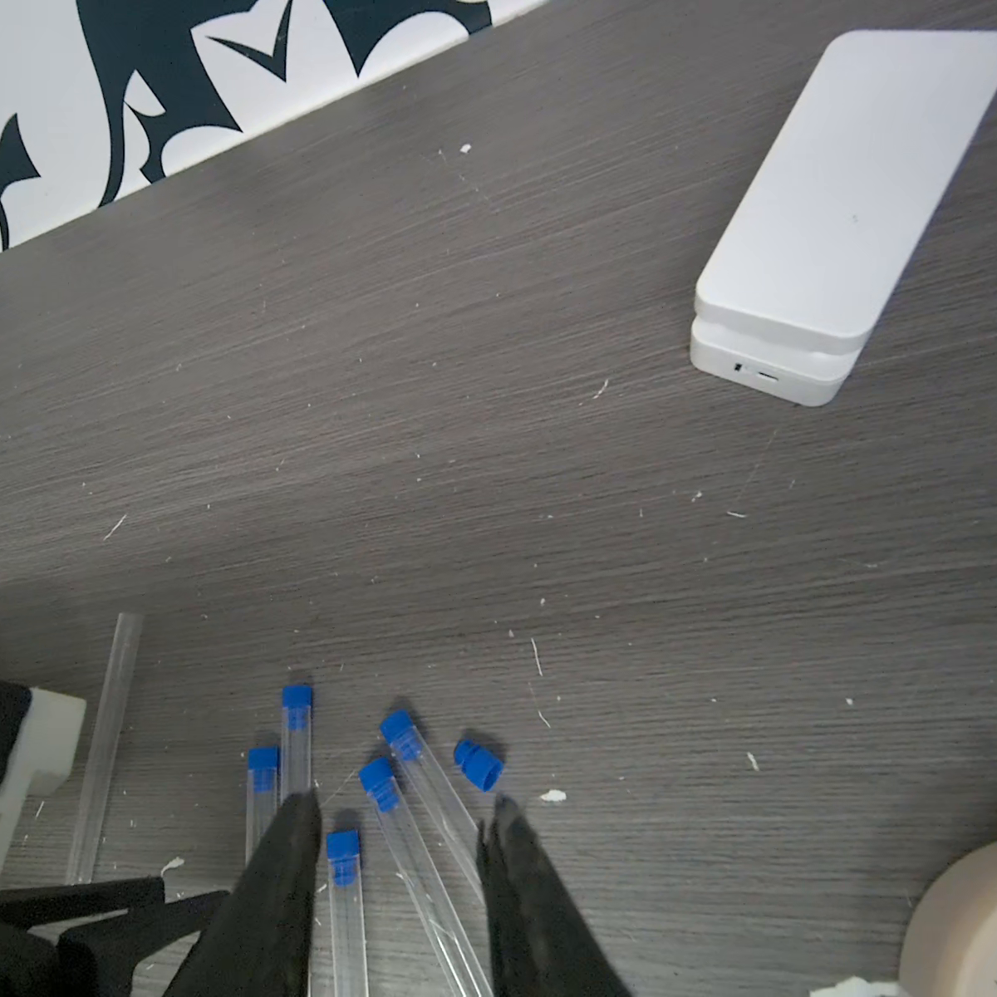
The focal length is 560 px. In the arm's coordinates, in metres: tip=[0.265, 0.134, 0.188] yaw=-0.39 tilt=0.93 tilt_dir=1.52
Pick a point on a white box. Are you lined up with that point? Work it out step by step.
White box: at (798, 282)
Spot straight below the gripper: (588, 778)
Error right in the image ≈ 0.109 m
Error up in the image ≈ 0.174 m
Image right, in the arm's axes = (cos(yaw), sin(yaw)) = (cos(-0.39), sin(-0.39)) = (0.925, -0.380)
Image up, in the arm's axes = (-sin(yaw), cos(yaw)) = (0.380, 0.925)
Move = error right × image right + error up × image up = 0.109 × (0.925, -0.380) + 0.174 × (0.380, 0.925) = (0.167, 0.120) m
Goal = tip + move = (0.265, 0.134) + (0.167, 0.120) = (0.432, 0.254) m
Distance to move = √(0.167² + 0.120²) = 0.206 m
Lined up (within 0.02 m)? 0.206 ≥ 0.02, so no
